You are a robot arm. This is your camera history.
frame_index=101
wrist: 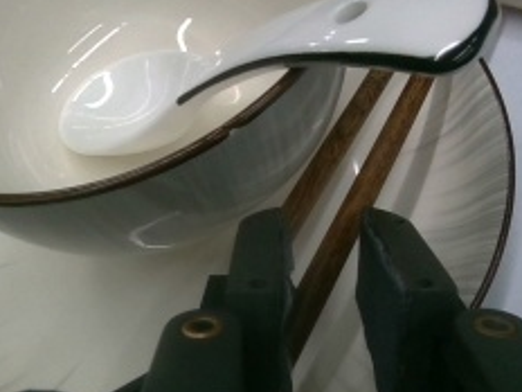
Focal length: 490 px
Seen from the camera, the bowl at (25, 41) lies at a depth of 15 centimetres.
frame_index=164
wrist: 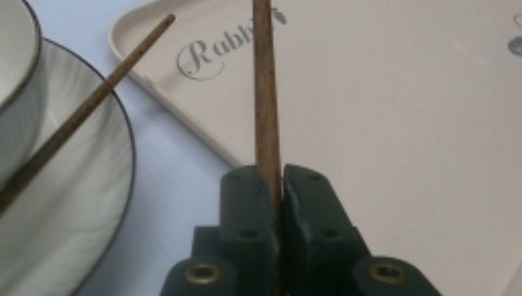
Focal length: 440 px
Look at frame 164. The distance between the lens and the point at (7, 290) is 16 centimetres.
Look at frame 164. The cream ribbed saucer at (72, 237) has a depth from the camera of 17 centimetres.
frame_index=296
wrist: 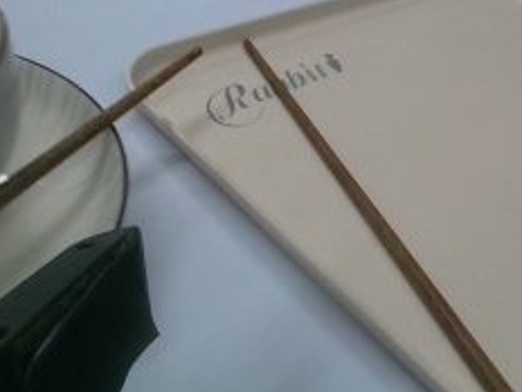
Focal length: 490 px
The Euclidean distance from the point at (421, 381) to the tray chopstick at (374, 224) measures 7 centimetres.
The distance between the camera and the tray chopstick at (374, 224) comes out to 21 centimetres.
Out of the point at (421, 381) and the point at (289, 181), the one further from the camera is the point at (289, 181).
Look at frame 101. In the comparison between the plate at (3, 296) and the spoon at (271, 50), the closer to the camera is the spoon.
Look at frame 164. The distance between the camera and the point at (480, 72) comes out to 32 centimetres.
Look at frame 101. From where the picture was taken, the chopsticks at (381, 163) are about 15 centimetres away.
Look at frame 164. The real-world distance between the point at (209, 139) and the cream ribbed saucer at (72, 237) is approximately 8 centimetres.
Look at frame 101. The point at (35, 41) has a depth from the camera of 15 centimetres.
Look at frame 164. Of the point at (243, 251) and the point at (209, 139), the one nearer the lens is the point at (243, 251).
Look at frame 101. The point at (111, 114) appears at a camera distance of 15 centimetres.
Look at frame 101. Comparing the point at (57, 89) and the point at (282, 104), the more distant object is the point at (57, 89).
